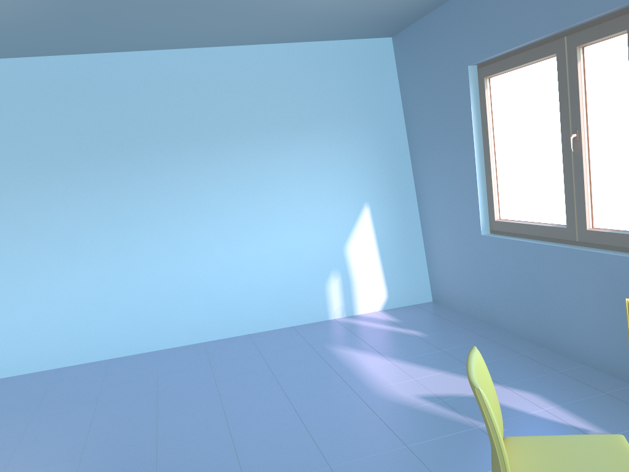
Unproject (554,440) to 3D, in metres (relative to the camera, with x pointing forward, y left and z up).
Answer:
(1.81, -0.80, -0.68)

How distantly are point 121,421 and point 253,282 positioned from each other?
5.71 feet

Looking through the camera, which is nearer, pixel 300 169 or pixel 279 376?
pixel 279 376

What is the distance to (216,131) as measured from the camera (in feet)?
15.4

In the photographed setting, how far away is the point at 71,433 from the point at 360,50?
390 centimetres

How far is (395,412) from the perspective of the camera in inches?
117

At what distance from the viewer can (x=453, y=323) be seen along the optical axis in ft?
14.4

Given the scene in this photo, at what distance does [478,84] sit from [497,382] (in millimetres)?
2170

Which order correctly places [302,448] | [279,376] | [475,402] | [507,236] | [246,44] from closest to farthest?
[302,448] → [475,402] → [279,376] → [507,236] → [246,44]

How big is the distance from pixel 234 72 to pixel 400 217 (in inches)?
78.1

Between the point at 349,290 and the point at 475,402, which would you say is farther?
the point at 349,290

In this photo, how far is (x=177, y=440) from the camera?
2942 mm

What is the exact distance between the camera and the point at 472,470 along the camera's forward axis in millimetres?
2351

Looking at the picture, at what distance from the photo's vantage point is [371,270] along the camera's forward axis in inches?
196

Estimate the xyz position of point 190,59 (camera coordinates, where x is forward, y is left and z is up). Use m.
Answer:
(4.66, 1.06, 1.51)

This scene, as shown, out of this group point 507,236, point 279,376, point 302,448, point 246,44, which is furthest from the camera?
point 246,44

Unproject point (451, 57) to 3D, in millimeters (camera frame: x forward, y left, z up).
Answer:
(4210, -1061, 1379)

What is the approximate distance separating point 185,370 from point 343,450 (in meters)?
1.78

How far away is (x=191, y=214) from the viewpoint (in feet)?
15.1

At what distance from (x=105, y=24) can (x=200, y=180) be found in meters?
1.40

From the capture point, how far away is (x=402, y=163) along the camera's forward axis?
5.12m

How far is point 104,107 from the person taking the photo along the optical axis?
4.46 metres

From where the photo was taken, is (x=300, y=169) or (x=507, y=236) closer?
(x=507, y=236)
